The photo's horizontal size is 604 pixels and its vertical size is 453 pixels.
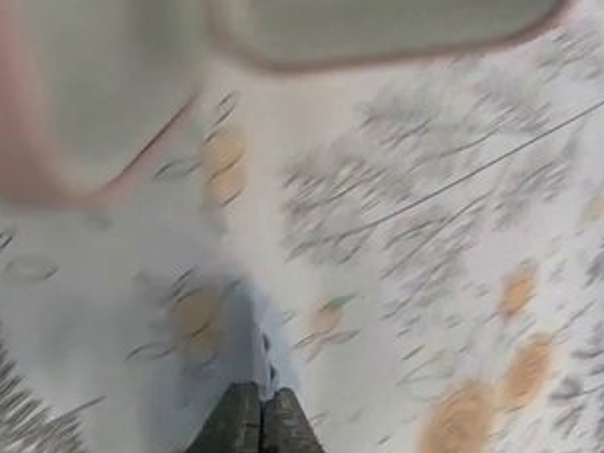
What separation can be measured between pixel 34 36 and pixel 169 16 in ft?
0.24

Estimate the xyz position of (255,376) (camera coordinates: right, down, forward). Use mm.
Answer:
(-12, 38, 192)

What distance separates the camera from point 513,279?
0.26 meters

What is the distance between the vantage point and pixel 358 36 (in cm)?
15.2

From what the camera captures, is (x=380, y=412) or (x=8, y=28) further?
(x=380, y=412)

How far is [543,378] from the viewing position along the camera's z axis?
0.29m

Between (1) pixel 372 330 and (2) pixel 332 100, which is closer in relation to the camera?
(2) pixel 332 100

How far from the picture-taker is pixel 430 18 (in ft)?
0.49

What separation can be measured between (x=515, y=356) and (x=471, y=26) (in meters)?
0.16

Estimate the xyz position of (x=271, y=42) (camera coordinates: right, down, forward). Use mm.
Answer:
(-6, -36, 157)

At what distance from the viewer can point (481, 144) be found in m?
0.23

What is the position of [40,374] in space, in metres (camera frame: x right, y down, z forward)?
(-0.053, 0.030, 0.151)

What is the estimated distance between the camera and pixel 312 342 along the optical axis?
20.3 centimetres

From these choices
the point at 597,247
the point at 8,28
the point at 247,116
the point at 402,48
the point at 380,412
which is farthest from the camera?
the point at 597,247

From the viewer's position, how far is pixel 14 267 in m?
0.14

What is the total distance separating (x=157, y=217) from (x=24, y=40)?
0.08m

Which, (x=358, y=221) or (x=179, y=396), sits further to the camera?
(x=358, y=221)

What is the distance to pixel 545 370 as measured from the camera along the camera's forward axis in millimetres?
293

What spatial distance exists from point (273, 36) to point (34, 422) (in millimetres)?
92

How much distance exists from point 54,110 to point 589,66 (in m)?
0.21

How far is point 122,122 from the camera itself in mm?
108

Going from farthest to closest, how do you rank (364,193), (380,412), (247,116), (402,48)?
1. (380,412)
2. (364,193)
3. (247,116)
4. (402,48)

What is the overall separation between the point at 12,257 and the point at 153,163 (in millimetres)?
34
